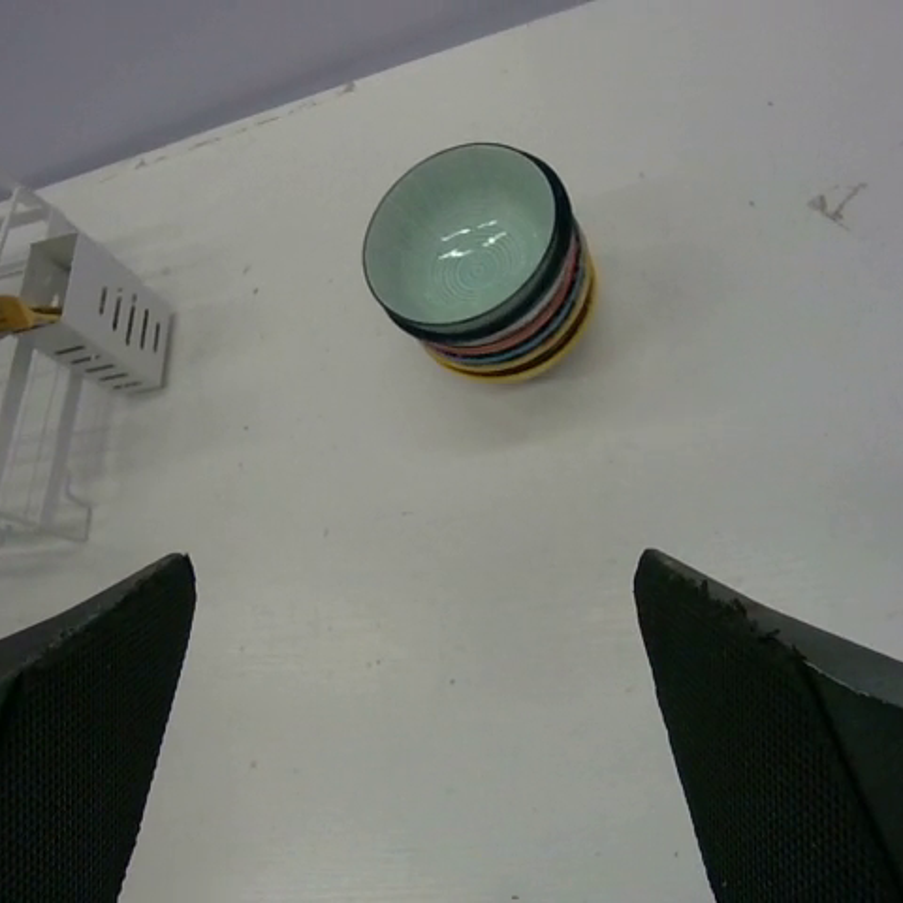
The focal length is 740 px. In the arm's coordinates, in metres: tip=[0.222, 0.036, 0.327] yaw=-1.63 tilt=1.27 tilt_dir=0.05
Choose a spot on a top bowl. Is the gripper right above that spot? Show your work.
Top bowl: pixel (458, 236)
Where the gripper would land: (614, 680)
Offset right in the picture ≈ -0.049 m
Offset up in the picture ≈ 0.236 m
Picture right, in the arm's axes = (cos(yaw), sin(yaw)) = (cos(-1.63), sin(-1.63)) = (-0.059, -0.998)
Picture up, in the arm's axes = (-sin(yaw), cos(yaw)) = (0.998, -0.059)
Move = offset right × picture right + offset up × picture up = -0.049 × (-0.059, -0.998) + 0.236 × (0.998, -0.059) = (0.238, 0.035) m
New position = tip + move = (0.222, 0.036) + (0.238, 0.035) = (0.460, 0.071) m
Length of the move = √(0.238² + 0.035²) = 0.241 m
Lined up (within 0.02 m)? 0.241 ≥ 0.02, so no
